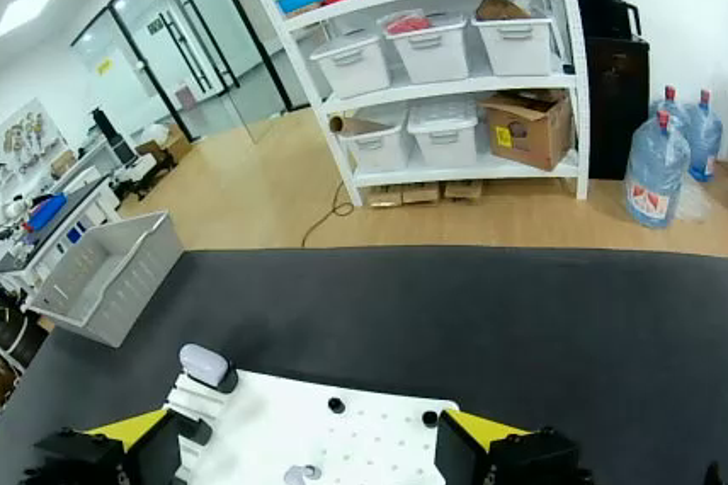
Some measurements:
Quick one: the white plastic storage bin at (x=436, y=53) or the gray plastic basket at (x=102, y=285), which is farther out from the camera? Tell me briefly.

The white plastic storage bin is deeper.

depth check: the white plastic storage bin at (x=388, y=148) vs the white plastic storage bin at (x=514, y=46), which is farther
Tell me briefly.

The white plastic storage bin at (x=388, y=148), by depth.

